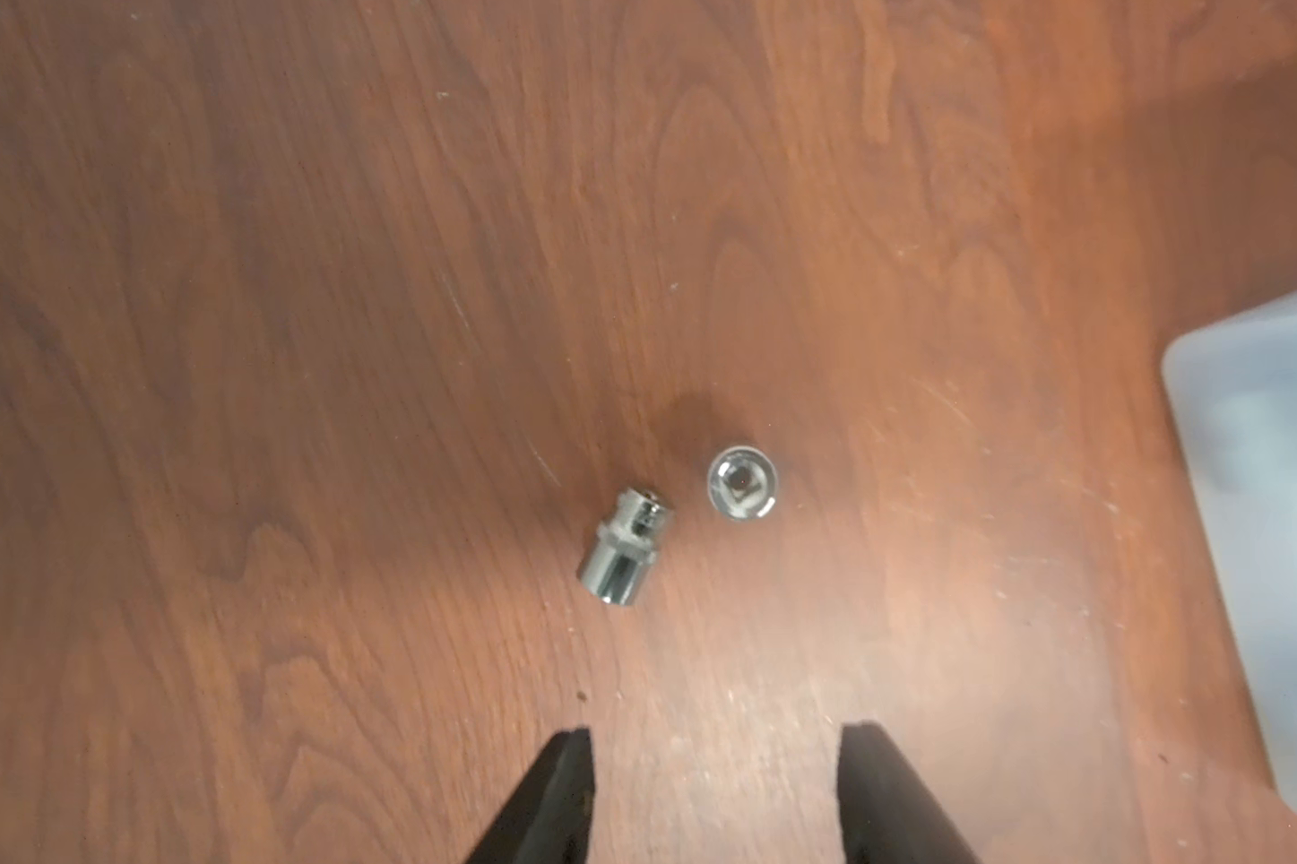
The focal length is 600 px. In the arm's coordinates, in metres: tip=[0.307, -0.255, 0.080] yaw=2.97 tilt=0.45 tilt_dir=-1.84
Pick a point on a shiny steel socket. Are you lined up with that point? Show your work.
Shiny steel socket: at (618, 563)
Where the gripper would land: (710, 597)
Error right in the image ≈ -0.023 m
Error up in the image ≈ 0.013 m
Image right, in the arm's axes = (cos(yaw), sin(yaw)) = (cos(2.97), sin(2.97)) = (-0.985, 0.171)
Image up, in the arm's axes = (-sin(yaw), cos(yaw)) = (-0.171, -0.985)
Move = error right × image right + error up × image up = -0.023 × (-0.985, 0.171) + 0.013 × (-0.171, -0.985) = (0.020, -0.017) m
New position = tip + move = (0.307, -0.255) + (0.020, -0.017) = (0.327, -0.272) m
Distance to move = √(0.020² + (-0.017)²) = 0.026 m
Lined up (within 0.02 m)? 0.026 ≥ 0.02, so no
